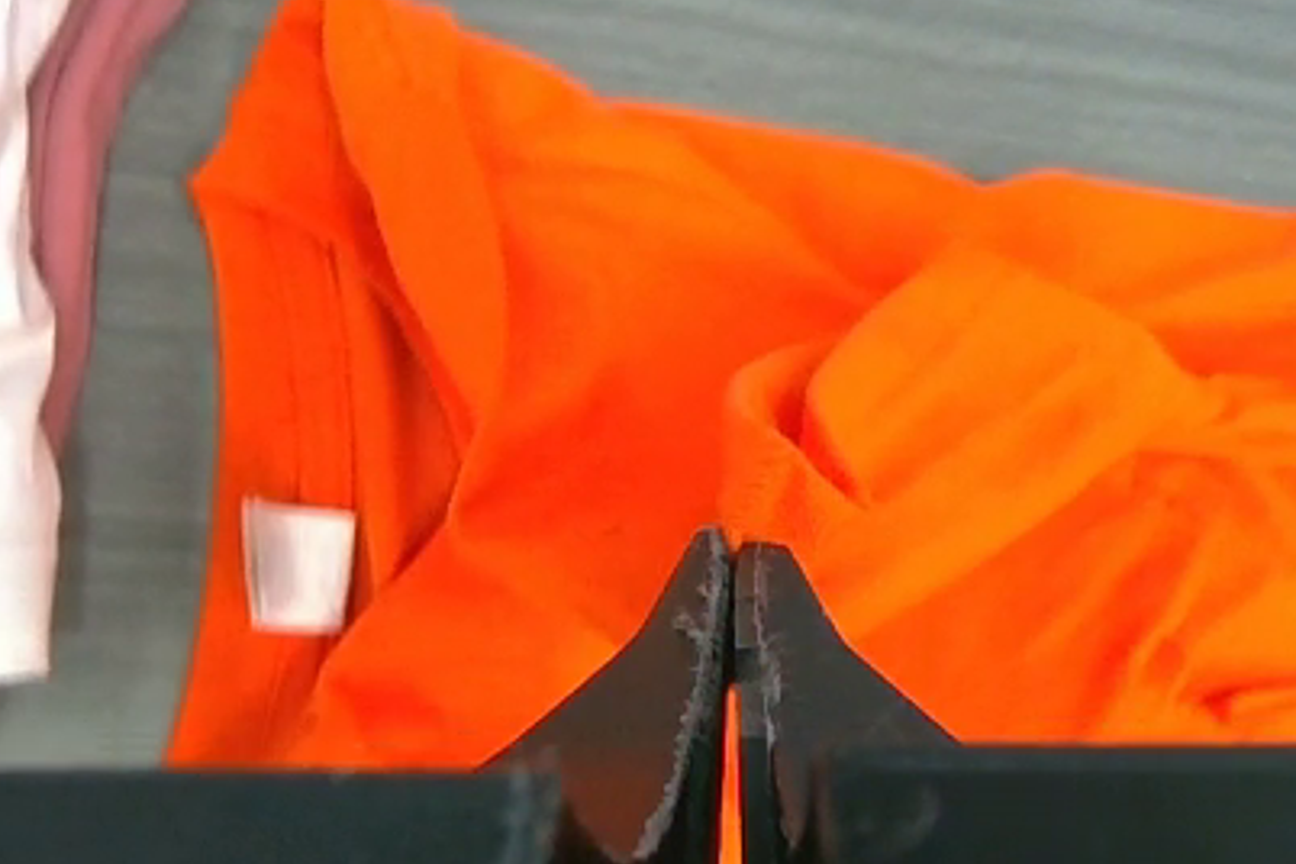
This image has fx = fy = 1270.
Query: distance camera the orange t-shirt at <1026, 414>
In meters, please. Just the number.
Result: 0.305
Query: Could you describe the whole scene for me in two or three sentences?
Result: A wrinkled orange piece of clothing with a pale tag is spread over a gray, faintly streaked surface. Two dark, scuffed gripper fingers reach up from the bottom edge over the fabric. At the left edge, parts of a whitish cloth and a dusky pink cloth are also visible.
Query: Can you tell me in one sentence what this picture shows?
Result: A dark gripper is positioned over a rumpled bright orange garment lying on a gray surface.
Query: Compute the depth of the white tag at <291, 565> in camera coordinates. In meters, please. Just the number.
Result: 0.271
Query: Set the gripper width for the white tag at <291, 565>: how wide is it, in meters? Just the number.
Result: 0.021
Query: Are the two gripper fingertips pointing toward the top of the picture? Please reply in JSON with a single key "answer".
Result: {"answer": "yes"}
